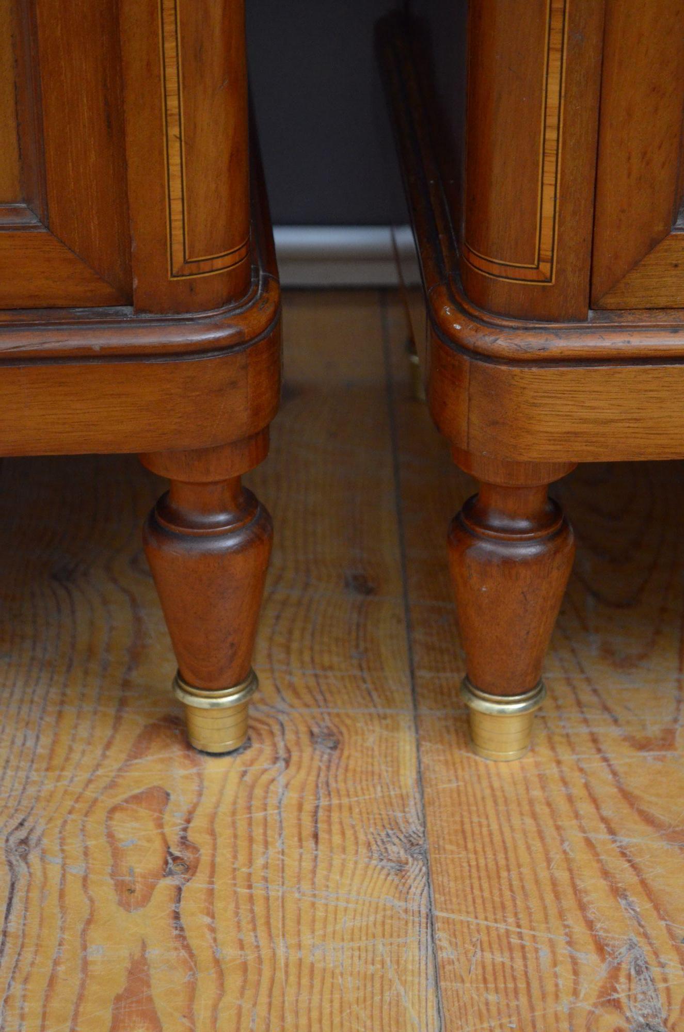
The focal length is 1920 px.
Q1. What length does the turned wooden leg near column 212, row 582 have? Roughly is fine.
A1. It's 12 cm long.

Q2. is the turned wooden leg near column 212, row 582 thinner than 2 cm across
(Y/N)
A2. N.

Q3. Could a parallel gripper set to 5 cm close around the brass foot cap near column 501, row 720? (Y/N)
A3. Y.

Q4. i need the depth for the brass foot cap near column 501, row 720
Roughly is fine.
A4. The brass foot cap near column 501, row 720 sits about 81 cm away.

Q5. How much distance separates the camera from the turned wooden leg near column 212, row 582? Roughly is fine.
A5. About 77 cm from the camera.

